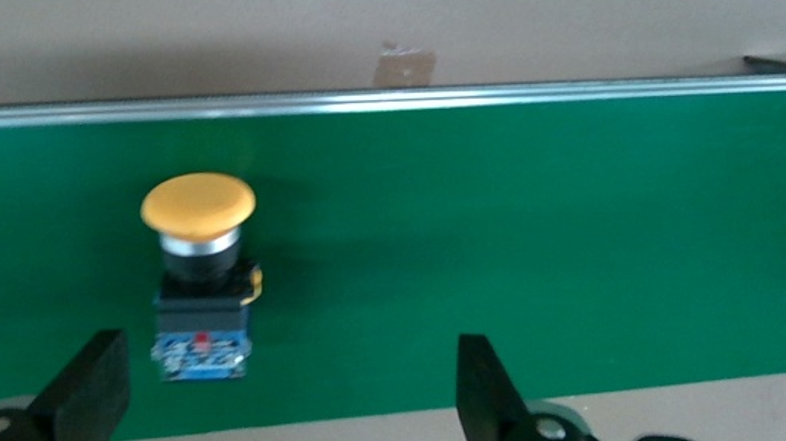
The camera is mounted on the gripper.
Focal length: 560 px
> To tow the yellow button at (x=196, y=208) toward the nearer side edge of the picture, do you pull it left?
Yes
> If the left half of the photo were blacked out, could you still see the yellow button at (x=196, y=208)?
No
